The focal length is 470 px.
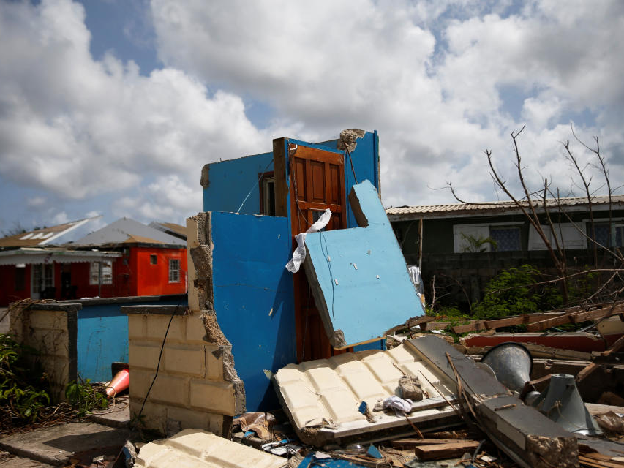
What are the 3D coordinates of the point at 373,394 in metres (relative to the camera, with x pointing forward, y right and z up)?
(4.52, 0.59, -1.53)

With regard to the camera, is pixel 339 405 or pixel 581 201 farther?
pixel 581 201

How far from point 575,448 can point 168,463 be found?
121 inches

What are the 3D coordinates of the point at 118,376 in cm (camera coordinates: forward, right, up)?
(682, -280, -207)

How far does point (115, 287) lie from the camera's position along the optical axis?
928 inches

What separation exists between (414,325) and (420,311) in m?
0.19

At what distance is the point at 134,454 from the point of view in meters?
4.00

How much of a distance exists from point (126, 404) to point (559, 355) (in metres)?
5.68

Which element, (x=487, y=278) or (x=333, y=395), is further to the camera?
(x=487, y=278)

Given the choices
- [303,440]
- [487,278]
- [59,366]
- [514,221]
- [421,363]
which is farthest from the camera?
[514,221]

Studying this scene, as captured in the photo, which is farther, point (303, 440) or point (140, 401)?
point (140, 401)

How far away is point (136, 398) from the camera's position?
16.9ft

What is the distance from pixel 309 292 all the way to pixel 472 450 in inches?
97.4

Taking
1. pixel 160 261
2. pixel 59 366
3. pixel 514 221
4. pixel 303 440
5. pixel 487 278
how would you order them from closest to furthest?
pixel 303 440, pixel 59 366, pixel 487 278, pixel 514 221, pixel 160 261

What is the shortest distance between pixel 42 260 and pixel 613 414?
68.6 ft

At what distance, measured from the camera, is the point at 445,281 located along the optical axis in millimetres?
12649

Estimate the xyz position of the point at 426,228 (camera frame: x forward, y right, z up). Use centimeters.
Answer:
(1526, 370, 18)

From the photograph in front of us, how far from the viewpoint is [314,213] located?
6.08m

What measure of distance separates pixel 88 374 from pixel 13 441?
5.28 feet

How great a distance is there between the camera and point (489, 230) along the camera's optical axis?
14685mm

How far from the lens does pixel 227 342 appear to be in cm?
447

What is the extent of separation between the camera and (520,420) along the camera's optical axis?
12.0ft

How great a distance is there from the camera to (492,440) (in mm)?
3865
